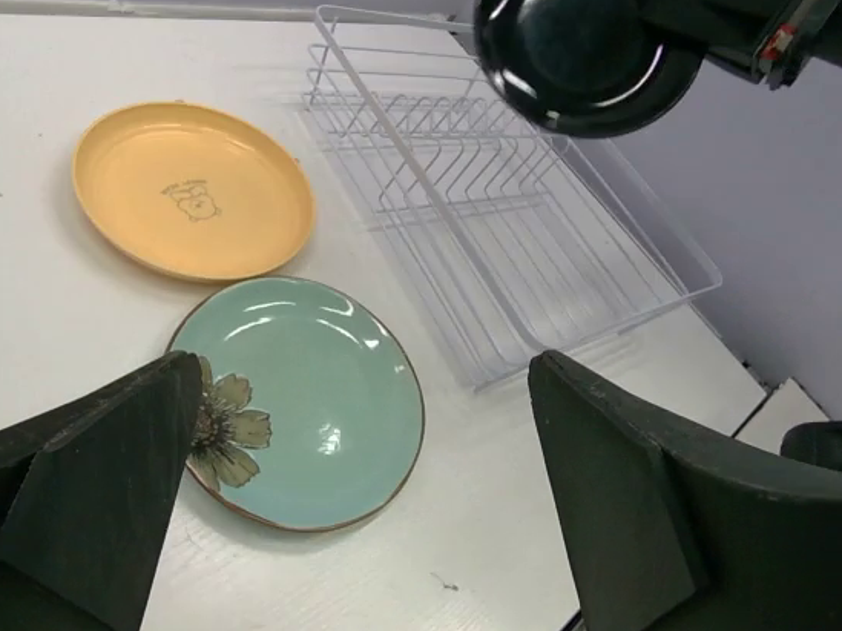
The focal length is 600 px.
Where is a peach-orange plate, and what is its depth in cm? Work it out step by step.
Pixel: (180, 181)
Edges: (75, 153), (311, 231)
Size in pixels = √((311 − 75)² + (231 − 153)²) = 249 px
Real size ≈ 19.7 cm
Distance from the camera = focal length × real size / size in pixels = 600 × 19.7 / 249 = 47.5 cm
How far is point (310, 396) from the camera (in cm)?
45.6
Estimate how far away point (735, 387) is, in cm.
71.4
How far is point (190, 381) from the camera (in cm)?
14.3
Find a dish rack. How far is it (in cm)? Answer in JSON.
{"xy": [531, 241], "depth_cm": 70.3}
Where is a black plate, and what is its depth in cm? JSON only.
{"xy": [569, 51], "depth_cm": 38.5}
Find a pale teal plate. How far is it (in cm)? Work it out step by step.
Pixel: (310, 427)
Edges: (282, 278), (319, 530)
Size in pixels = √((319 − 282)² + (530 − 278)²) = 255 px
Real size ≈ 19.4 cm
Distance from the camera = focal length × real size / size in pixels = 600 × 19.4 / 255 = 45.6 cm
